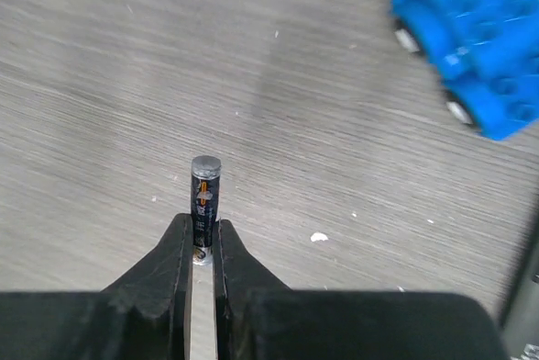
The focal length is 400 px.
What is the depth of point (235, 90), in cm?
25.3
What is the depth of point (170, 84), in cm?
26.3
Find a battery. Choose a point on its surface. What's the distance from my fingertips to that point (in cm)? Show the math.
Where the fingertips would meet: pixel (203, 227), depth ≈ 14.9 cm
Battery: pixel (205, 164), depth ≈ 12.5 cm
Ahead = object depth − fingertip depth = 12.5 − 14.9 = -2.4 cm
Right of the fingertips ≈ 0.1 cm
Down from the fingertips ≈ -2.2 cm
Distance = √(ahead² + right² + down²) = √((-2.4)² + 0.1² + (-2.2)²) = 3.3 cm
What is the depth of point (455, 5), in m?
0.180
